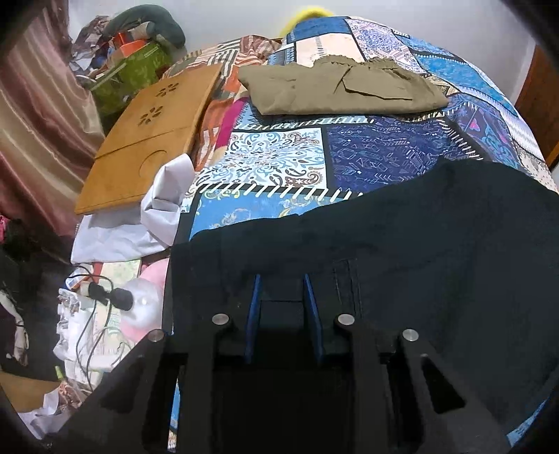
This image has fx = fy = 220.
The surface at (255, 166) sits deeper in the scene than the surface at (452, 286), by 3.8 in.
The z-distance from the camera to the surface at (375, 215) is 5.3 in.
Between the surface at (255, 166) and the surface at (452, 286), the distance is 7.8 in.
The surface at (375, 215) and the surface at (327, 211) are 1.3 in apart.
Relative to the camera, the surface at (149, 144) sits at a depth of 14.5 in.
